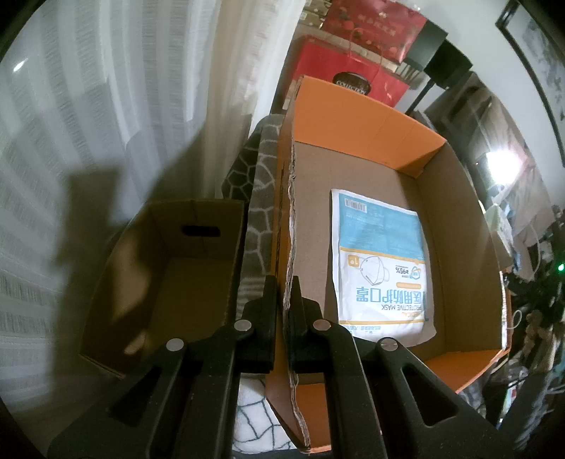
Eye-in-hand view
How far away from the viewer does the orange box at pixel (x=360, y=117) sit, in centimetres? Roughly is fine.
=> Roughly 23 centimetres from the viewpoint.
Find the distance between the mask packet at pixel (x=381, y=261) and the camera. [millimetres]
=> That's 228 millimetres.
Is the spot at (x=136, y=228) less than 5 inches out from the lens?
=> No.
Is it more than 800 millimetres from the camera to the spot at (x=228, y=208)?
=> No.
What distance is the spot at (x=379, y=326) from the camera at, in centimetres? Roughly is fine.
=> Around 19 centimetres.
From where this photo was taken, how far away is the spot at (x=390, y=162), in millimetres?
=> Close to 289 millimetres.
